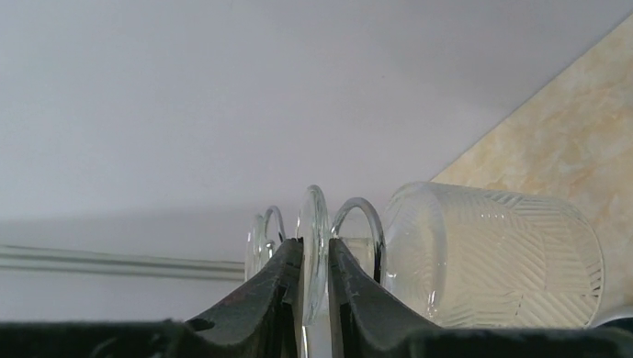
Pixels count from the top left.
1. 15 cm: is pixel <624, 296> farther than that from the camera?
Yes.
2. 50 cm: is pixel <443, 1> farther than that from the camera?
No.
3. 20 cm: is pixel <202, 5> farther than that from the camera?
Yes.
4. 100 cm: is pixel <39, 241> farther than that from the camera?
No.
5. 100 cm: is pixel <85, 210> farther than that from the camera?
No.
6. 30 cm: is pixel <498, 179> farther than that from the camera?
Yes.
